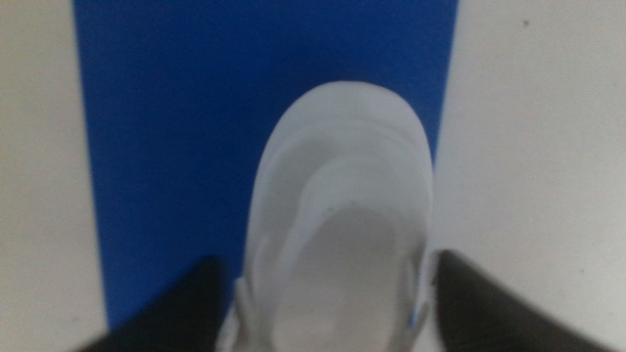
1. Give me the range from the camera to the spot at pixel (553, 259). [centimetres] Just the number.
12.6
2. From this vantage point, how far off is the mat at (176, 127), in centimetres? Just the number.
11.3
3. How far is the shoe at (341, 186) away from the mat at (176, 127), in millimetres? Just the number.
45
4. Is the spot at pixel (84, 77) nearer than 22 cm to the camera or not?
yes
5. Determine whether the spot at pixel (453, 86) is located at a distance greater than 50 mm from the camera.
yes
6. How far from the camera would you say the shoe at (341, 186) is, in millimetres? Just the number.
114
